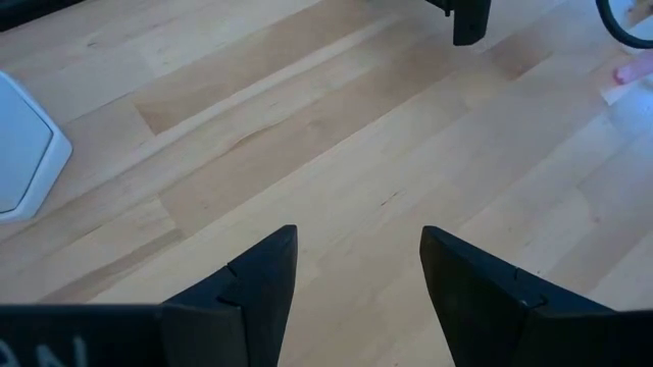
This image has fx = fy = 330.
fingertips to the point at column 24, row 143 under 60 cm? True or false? true
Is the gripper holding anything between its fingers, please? No, it isn't.
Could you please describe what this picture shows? Two dark gripper fingers reach in over a pale wooden surface, with a white angular object partly in view at the left and a few dark items and a pink object near the top and right edges.
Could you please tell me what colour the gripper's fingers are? Black.
